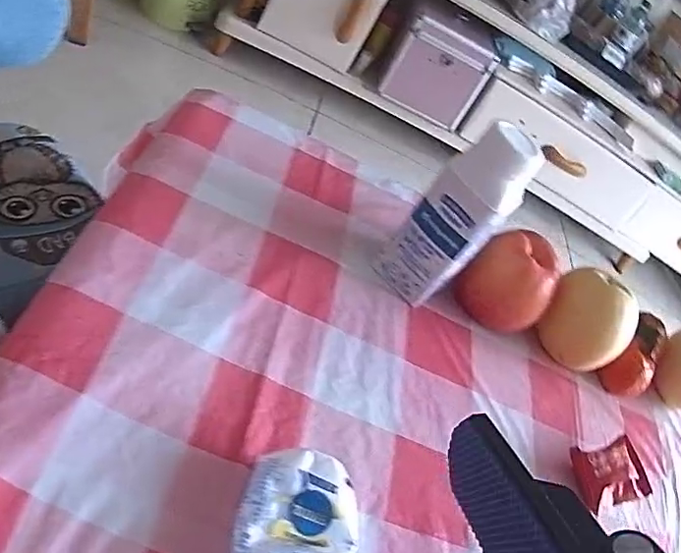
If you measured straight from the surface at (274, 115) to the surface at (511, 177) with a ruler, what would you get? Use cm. Somewhere around 107.5 centimeters.
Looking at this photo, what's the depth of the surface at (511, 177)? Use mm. The camera is 353 millimeters from the surface at (511, 177).
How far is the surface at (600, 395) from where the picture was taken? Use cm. Around 46.5 centimeters.
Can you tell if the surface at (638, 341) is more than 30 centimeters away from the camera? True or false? true
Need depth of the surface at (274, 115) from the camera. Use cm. Roughly 135.2 centimeters from the viewpoint.
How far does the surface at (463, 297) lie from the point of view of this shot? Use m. Maybe 0.437 meters.
